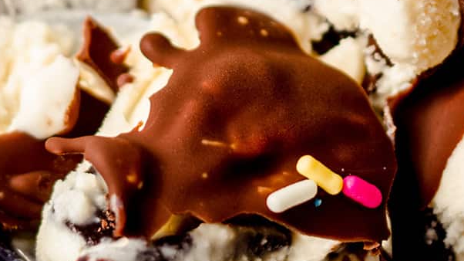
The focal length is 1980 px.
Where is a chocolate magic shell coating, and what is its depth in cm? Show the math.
Pixel: (240, 137)
Opposite edges: (46, 144), (384, 132)
Size in pixels = sqrt((384 - 46)^2 + (144 - 132)^2) = 338 px
True size ≈ 4.1 cm
Depth = focal length * true size / size in pixels = 1980 * 4.1 / 338 = 24.0 cm
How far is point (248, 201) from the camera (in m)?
0.235
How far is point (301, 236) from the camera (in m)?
0.241
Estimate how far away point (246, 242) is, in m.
0.240
